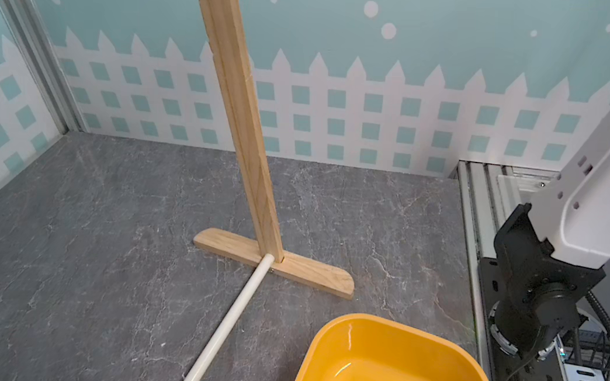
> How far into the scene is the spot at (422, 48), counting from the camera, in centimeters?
57.0 cm
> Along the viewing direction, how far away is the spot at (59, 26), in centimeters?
69.4 cm
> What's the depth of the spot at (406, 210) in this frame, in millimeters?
576 mm
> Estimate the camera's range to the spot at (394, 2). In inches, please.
21.4 in
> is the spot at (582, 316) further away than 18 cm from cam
Yes
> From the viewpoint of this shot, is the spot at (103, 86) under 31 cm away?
No
